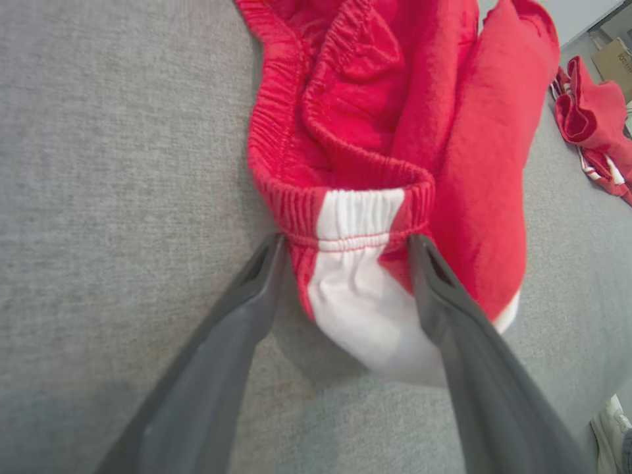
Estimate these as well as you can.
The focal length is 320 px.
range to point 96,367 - 3.5 inches
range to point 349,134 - 5.5 inches
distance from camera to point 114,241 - 3.8 inches
